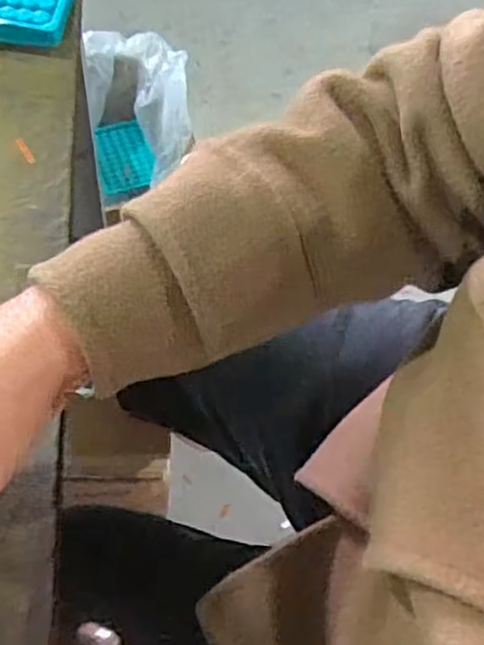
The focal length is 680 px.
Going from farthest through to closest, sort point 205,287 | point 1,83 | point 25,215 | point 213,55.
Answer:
point 213,55 → point 1,83 → point 25,215 → point 205,287

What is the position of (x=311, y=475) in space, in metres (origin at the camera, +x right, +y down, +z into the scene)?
(0.040, 0.089, 0.402)

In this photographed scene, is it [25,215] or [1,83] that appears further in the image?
[1,83]

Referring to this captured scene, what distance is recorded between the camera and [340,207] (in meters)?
0.284

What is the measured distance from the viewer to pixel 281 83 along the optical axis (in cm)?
150.1

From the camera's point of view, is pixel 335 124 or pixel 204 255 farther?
pixel 335 124

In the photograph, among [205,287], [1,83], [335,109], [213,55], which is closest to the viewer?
[205,287]

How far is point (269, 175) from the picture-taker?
11.10 inches

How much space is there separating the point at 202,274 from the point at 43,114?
23.9 centimetres

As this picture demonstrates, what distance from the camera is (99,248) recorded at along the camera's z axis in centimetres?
25.2

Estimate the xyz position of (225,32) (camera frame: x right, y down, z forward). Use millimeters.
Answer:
(-38, -660, 1520)

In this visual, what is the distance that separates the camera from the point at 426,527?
0.765 feet

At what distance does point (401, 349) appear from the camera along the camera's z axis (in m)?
0.454

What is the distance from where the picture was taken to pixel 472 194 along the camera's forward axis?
0.914 feet

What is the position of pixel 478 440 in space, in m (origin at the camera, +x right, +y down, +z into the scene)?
(0.086, 0.042, 0.253)

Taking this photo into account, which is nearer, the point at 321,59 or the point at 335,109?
the point at 335,109

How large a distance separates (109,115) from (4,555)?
0.917 m

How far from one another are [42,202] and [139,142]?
0.715 m

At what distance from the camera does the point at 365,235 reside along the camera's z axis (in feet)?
0.940

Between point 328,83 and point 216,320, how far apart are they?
0.382 feet

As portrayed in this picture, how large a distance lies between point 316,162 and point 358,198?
0.076ft

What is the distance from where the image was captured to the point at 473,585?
0.214 meters

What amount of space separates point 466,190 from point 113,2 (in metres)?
1.453
